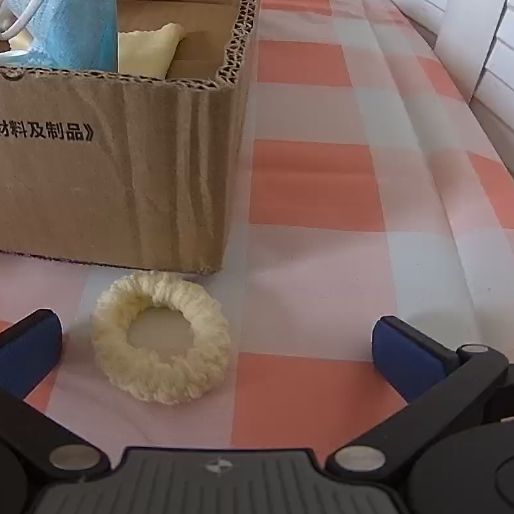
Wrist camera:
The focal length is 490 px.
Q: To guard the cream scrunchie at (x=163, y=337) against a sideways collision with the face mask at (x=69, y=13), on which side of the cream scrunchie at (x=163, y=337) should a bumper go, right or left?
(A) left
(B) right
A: A
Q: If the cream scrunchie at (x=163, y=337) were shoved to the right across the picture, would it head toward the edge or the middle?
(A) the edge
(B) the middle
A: B
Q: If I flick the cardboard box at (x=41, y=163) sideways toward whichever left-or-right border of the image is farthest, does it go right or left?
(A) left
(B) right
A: B
